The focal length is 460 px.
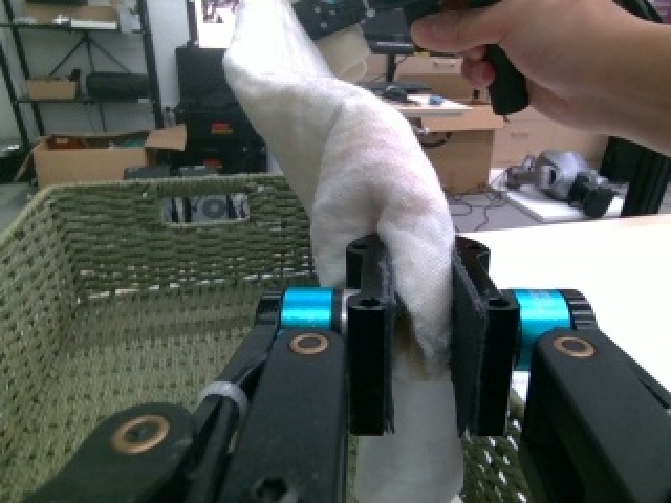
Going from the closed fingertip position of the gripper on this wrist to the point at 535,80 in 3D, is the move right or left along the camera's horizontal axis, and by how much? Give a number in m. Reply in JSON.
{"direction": "right", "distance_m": 0.095}

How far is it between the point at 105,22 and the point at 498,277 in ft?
9.33

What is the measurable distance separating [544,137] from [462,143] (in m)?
0.86

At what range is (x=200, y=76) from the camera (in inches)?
112.41

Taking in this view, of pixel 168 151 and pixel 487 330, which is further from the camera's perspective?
pixel 168 151

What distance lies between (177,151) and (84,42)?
0.88 m

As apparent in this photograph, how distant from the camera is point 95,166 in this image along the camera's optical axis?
7.977 ft

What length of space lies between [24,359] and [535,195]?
2747mm

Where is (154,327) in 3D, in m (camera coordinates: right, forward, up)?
(-0.161, 0.420, -0.069)

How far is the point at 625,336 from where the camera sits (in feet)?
1.38

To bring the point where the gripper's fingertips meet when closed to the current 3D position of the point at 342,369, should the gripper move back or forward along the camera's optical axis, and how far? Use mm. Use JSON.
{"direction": "back", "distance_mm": 48}

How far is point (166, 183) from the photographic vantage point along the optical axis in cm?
43.0

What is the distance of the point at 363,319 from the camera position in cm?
7.8

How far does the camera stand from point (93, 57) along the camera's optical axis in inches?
113.53

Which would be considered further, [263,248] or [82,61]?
[82,61]

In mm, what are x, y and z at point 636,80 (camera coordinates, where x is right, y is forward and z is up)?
(146, 209, 83)

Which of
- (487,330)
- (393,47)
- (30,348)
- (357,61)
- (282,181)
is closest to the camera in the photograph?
(487,330)

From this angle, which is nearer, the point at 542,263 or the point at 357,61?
the point at 357,61

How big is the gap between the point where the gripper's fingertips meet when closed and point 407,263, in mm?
19

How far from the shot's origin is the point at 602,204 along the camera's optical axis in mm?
2325

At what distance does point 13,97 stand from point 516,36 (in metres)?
3.13

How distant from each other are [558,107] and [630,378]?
24.0 cm

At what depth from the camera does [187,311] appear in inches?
17.43

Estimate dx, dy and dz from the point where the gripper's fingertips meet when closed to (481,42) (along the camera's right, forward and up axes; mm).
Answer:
(63, 133, 123)

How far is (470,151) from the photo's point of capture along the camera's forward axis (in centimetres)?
263.9

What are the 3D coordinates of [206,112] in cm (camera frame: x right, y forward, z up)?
(-75.2, 273.5, 82.0)

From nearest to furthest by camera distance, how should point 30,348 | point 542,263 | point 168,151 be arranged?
point 30,348 → point 542,263 → point 168,151
